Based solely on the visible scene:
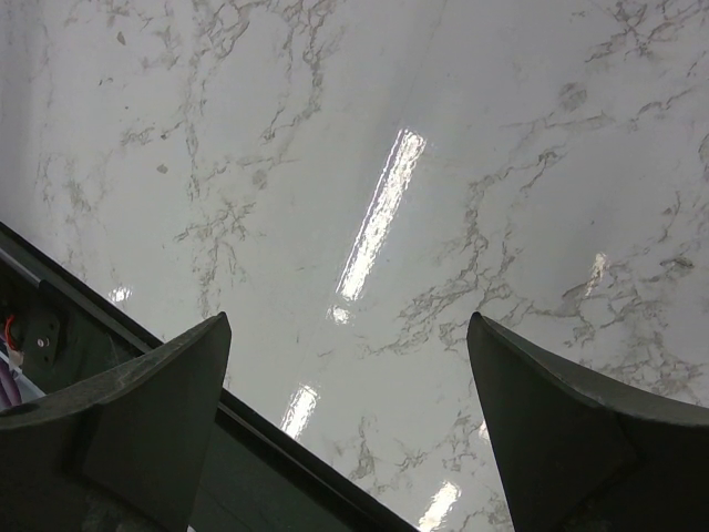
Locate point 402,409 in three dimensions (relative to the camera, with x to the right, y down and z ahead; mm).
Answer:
(33, 93, 282)

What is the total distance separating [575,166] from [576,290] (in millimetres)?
64

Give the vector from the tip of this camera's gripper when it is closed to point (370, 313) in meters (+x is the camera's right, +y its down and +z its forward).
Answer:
(0.014, 0.009, 0.131)

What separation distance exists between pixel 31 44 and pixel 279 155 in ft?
0.900

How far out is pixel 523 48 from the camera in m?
0.218

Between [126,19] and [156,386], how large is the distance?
1.114 feet

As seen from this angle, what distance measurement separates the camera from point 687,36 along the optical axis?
0.626 ft

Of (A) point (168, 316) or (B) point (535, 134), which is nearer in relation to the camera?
(B) point (535, 134)

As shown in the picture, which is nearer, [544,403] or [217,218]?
[544,403]

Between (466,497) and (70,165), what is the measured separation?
0.415 metres

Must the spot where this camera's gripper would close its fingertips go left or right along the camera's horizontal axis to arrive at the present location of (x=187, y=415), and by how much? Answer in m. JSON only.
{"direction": "left", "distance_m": 0.041}

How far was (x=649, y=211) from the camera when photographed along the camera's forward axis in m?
0.208

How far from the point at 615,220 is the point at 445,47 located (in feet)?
0.416

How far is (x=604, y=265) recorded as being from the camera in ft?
0.720

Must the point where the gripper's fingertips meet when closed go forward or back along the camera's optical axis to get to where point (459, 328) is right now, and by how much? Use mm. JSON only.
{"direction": "forward", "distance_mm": 108}

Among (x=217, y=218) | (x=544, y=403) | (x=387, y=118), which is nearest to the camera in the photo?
(x=544, y=403)

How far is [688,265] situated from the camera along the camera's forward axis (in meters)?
0.205

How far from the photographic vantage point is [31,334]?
0.434 m

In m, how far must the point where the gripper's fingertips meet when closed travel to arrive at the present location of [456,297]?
0.123

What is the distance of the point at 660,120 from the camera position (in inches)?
7.86

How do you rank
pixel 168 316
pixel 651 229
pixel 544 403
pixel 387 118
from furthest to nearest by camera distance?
pixel 168 316 > pixel 387 118 > pixel 651 229 > pixel 544 403

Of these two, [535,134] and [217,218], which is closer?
[535,134]

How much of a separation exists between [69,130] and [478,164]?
350 millimetres

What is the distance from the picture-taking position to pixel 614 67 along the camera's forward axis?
20.4 centimetres

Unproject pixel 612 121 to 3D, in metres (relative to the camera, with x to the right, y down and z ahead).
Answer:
(0.126, -0.071, 0.208)

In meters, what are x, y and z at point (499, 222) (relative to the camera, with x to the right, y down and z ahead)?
(0.081, -0.025, 0.238)

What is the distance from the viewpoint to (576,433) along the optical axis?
7.8cm
